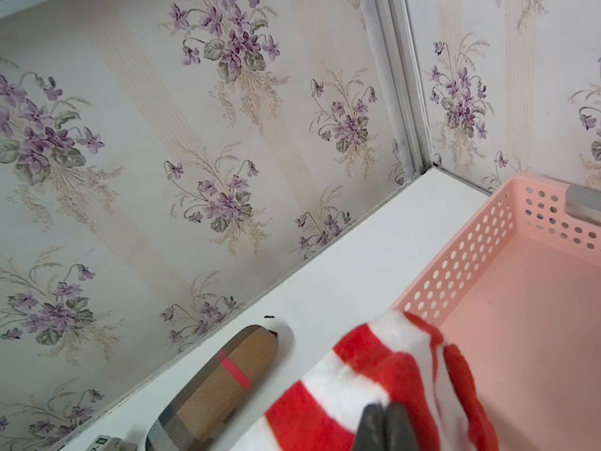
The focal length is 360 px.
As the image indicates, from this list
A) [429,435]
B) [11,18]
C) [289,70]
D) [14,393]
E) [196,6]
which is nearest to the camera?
[429,435]

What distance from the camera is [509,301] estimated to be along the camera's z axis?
0.36 m

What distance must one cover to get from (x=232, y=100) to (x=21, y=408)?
453 millimetres

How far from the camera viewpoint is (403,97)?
1.819 ft

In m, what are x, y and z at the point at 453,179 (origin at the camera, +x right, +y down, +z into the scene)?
(0.249, -0.071, 0.544)

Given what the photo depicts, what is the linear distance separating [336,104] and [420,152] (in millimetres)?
179

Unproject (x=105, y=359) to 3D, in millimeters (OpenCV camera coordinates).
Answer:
(-258, 171, 566)

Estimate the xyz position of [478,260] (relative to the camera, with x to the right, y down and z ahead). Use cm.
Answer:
(20.9, 3.9, 38.7)

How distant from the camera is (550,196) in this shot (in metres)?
0.35

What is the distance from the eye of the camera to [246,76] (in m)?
0.48

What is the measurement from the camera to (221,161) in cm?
51.8

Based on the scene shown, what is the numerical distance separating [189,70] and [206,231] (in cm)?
19.9

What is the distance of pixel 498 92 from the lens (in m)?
0.41

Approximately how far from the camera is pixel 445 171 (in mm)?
586

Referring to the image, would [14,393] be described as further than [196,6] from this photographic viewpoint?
Yes

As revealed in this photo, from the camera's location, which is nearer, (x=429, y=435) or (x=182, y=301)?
(x=429, y=435)

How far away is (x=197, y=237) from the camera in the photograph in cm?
54.9

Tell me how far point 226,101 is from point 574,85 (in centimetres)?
41.0

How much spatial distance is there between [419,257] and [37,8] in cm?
46.6

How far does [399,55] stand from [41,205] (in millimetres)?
478

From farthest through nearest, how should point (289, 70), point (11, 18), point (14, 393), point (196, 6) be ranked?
point (14, 393)
point (289, 70)
point (196, 6)
point (11, 18)

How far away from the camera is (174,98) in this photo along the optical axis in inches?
18.39

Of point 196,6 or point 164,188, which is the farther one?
point 164,188
